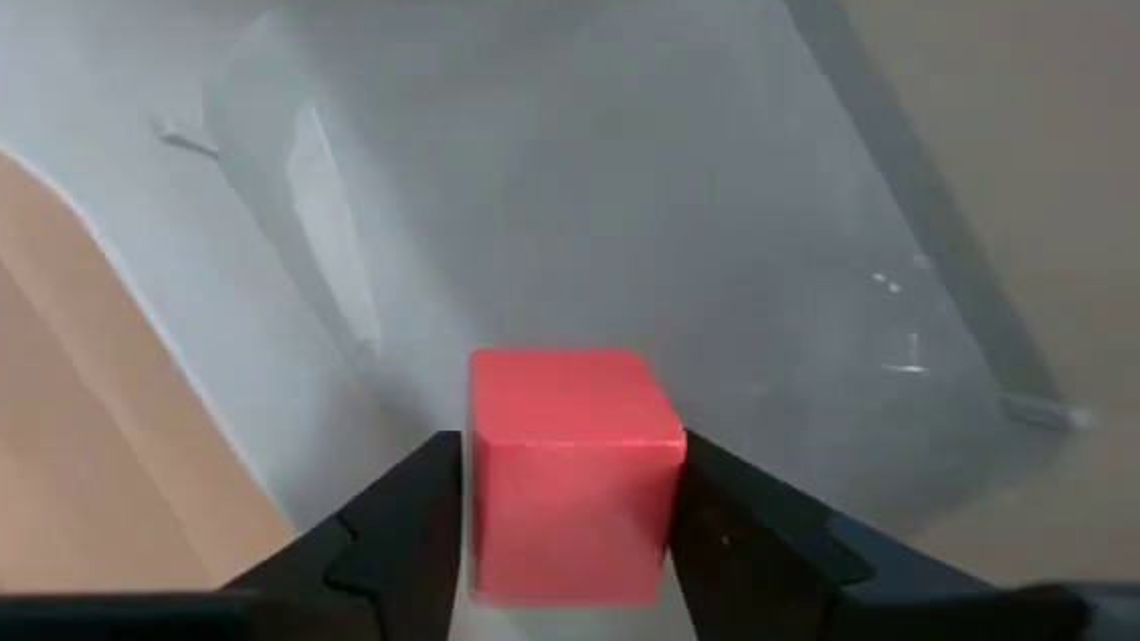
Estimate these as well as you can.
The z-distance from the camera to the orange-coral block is 91 mm.
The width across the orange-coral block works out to 29 mm.
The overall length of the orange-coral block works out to 43 mm.
